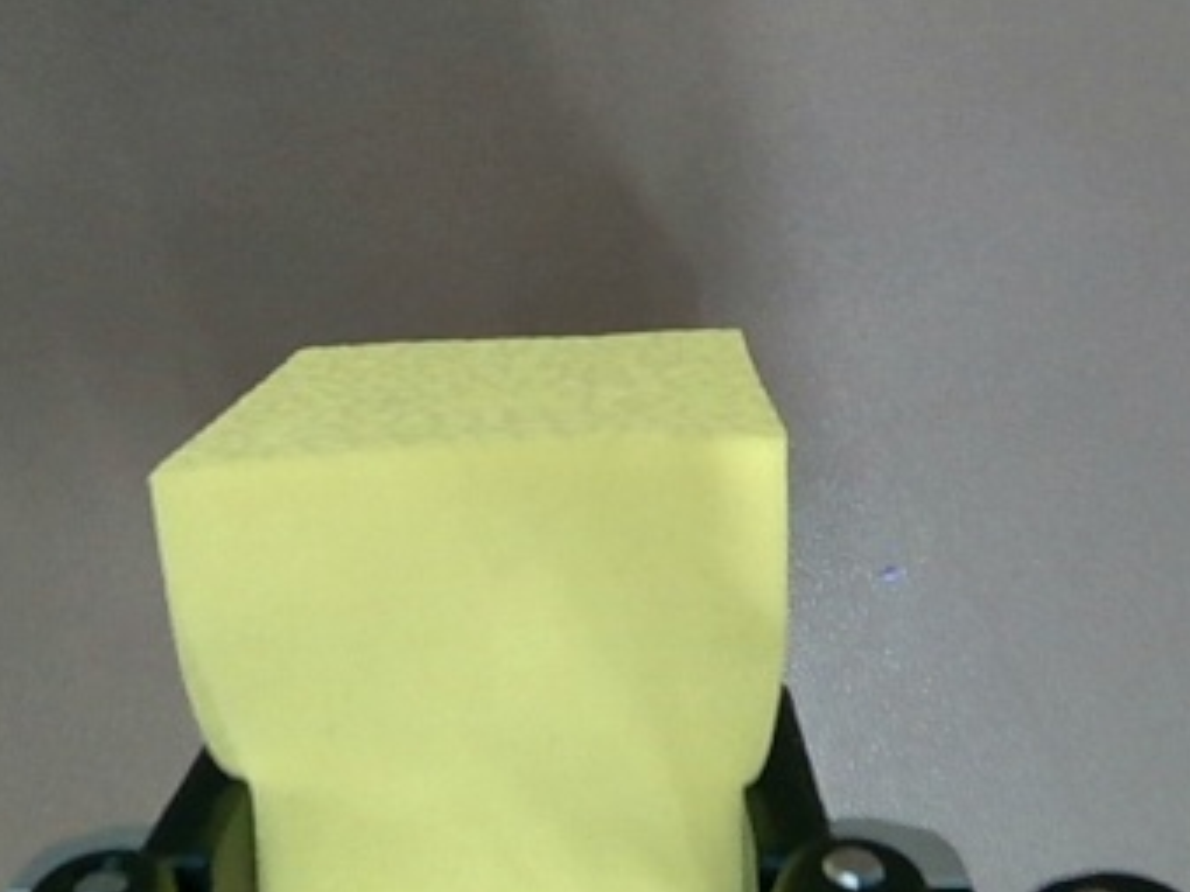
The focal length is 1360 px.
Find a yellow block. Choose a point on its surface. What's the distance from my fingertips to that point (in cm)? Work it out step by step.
Where the fingertips would meet: pixel (511, 750), depth ≈ 16.4 cm
Yellow block: pixel (477, 568), depth ≈ 12.4 cm
Ahead = object depth − fingertip depth = 12.4 − 16.4 = -4.0 cm
Right of the fingertips ≈ 0.0 cm
Down from the fingertips ≈ -3.1 cm
Total distance = √(ahead² + right² + down²) = √((-4.0)² + 0.0² + (-3.1)²) = 5.1 cm
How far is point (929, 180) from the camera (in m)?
0.208
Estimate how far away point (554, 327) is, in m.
0.208
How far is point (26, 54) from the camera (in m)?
0.201
